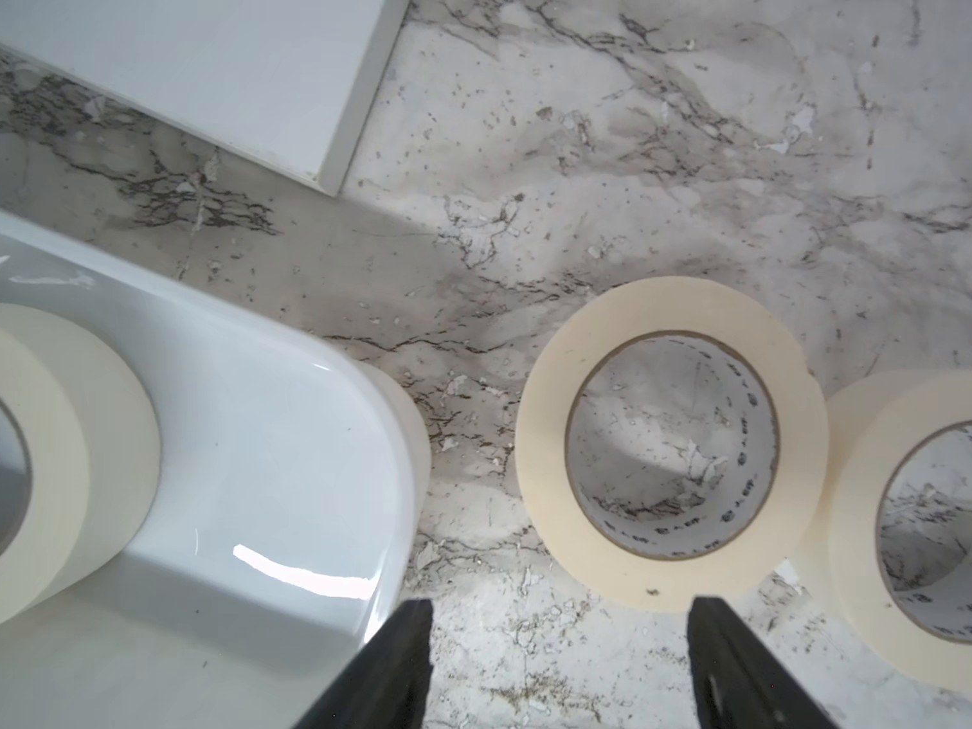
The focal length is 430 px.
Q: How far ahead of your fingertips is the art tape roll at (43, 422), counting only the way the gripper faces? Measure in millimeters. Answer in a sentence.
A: Measured along the approach axis, the fingertips are short of the art tape roll at (43, 422) by 63 millimeters.
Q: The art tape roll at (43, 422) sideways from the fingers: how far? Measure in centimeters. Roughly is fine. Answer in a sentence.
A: Seen from the wrist camera, the art tape roll at (43, 422) is offset from the fingertips by 17 centimeters left.
